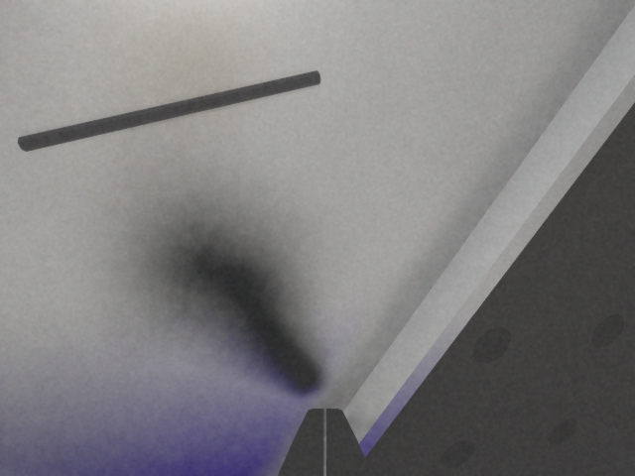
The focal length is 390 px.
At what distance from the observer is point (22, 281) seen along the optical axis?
0.091 metres

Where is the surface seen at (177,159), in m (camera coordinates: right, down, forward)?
(-0.032, -0.018, 0.089)

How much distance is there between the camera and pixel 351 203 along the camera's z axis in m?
0.105

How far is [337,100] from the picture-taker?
0.094m

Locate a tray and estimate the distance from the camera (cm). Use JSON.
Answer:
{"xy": [271, 211], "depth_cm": 10.0}

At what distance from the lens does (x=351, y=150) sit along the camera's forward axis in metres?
0.099

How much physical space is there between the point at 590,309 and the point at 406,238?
3.80 inches

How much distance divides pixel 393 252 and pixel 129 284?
7.2 centimetres

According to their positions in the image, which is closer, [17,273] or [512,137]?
[17,273]

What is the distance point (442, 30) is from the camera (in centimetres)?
9.4

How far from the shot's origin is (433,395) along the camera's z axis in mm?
150

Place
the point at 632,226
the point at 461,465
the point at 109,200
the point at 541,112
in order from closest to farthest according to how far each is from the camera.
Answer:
the point at 109,200, the point at 541,112, the point at 632,226, the point at 461,465

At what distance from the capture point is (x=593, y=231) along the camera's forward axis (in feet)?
0.454

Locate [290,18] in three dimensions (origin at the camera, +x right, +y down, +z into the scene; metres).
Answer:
(-0.006, -0.047, 0.084)

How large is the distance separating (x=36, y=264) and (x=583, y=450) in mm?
249

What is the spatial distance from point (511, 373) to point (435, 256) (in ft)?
0.246

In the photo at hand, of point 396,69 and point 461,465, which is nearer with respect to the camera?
point 396,69

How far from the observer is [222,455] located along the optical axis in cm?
12.9
